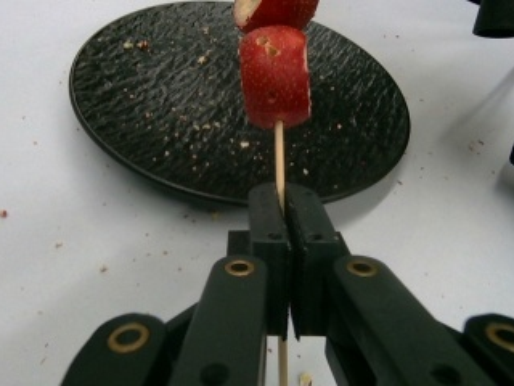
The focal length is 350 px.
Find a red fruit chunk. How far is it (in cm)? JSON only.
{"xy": [273, 61], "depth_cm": 9.5}
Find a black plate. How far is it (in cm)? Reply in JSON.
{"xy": [155, 92], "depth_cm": 21.4}
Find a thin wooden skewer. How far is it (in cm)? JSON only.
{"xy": [283, 367], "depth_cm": 9.1}
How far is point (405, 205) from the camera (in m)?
0.200
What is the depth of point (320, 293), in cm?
7.8
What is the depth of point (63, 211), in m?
0.166
